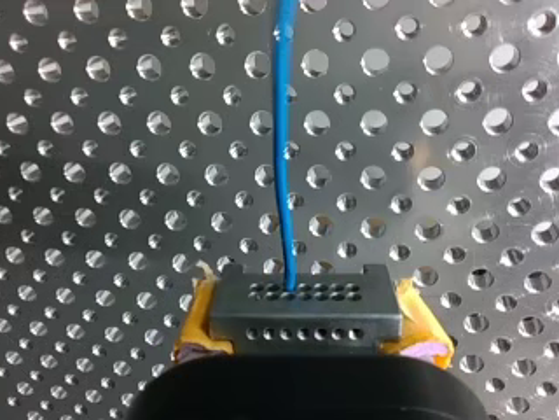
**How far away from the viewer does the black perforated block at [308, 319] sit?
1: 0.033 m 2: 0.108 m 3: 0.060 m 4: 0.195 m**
2

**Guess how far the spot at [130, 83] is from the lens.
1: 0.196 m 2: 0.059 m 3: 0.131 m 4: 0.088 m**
1

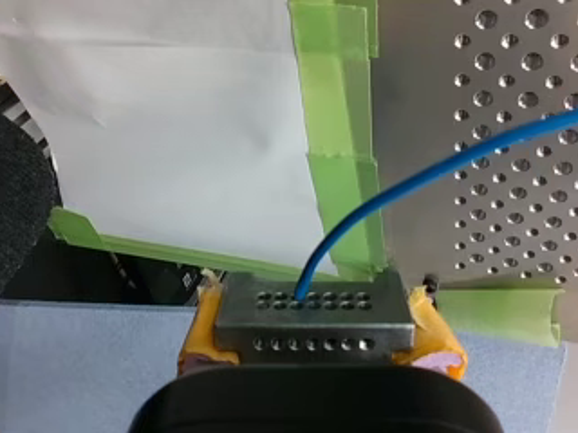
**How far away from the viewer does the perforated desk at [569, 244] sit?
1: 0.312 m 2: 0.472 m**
1

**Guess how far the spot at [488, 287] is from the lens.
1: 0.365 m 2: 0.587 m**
1

